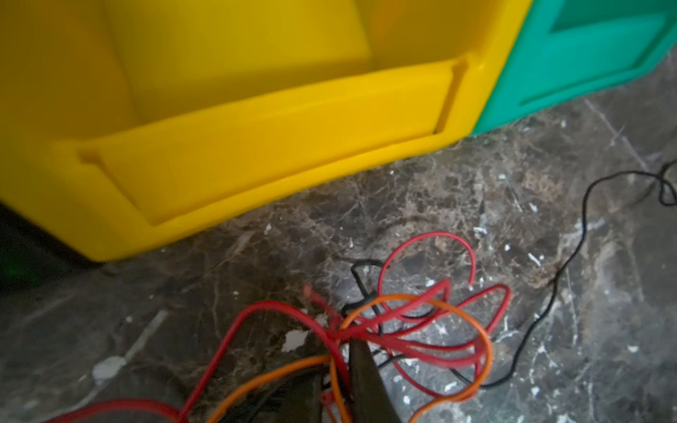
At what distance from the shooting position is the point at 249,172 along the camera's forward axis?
0.201 feet

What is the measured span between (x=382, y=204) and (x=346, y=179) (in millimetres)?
20

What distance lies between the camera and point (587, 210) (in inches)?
5.94

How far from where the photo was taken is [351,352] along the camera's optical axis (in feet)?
0.268

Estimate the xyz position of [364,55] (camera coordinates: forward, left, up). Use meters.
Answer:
(0.110, -0.012, 0.067)

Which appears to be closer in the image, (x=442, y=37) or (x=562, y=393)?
(x=442, y=37)

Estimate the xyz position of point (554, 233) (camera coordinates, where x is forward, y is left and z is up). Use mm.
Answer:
(142, -127, -12)

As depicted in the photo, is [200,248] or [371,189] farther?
[371,189]

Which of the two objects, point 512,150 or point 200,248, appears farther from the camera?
point 512,150

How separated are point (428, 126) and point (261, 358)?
0.102 metres

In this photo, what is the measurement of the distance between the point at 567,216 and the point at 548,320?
0.194 ft

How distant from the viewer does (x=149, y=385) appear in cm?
8.3

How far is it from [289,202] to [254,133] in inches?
1.81

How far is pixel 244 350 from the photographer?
0.093 metres

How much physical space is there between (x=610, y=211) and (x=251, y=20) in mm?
232

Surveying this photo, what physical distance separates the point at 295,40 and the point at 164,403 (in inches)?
5.57

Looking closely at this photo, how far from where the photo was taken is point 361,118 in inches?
2.66

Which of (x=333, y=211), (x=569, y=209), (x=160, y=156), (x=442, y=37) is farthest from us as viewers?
(x=569, y=209)

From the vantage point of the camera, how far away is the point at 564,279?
142 millimetres

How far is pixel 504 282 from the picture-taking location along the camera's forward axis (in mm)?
130

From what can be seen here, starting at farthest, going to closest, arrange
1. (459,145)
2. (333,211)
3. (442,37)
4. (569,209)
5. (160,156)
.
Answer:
(569,209) > (459,145) > (333,211) > (442,37) > (160,156)

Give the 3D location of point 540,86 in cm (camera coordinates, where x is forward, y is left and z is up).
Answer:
(9.0, -7.6, 4.4)

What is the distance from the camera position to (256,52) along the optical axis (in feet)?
0.316
